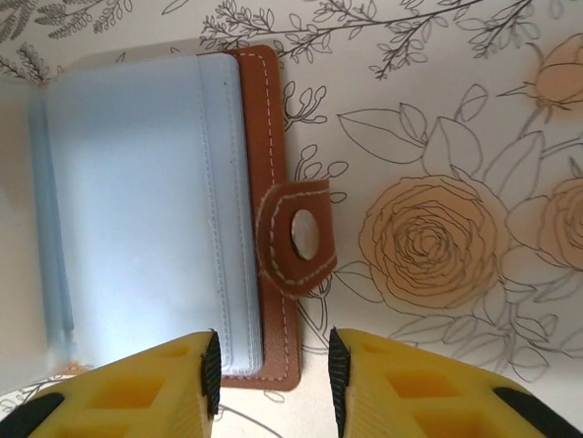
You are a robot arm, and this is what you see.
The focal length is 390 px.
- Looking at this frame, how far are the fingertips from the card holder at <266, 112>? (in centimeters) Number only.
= 6.5
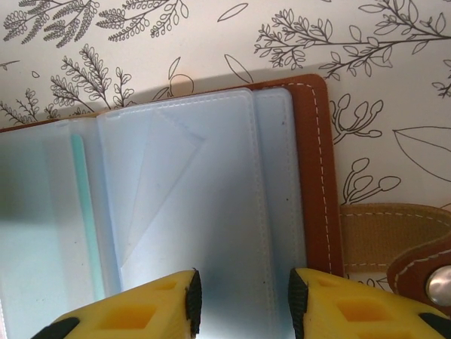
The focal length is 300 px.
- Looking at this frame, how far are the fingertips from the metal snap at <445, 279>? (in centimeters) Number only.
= 5.6
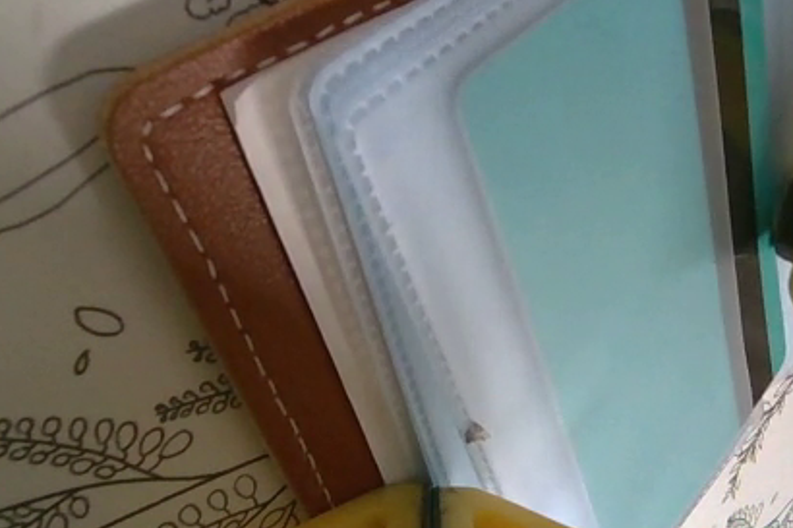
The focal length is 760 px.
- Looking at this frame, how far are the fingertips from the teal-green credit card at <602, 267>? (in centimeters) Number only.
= 3.9
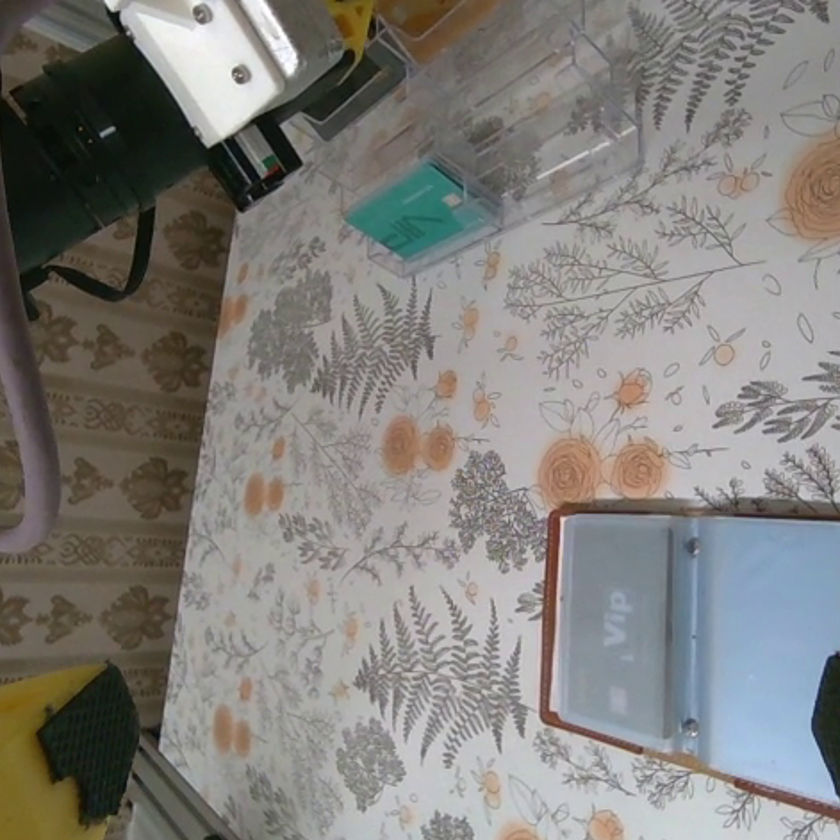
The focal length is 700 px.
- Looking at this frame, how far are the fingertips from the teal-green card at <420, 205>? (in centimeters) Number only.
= 36.1
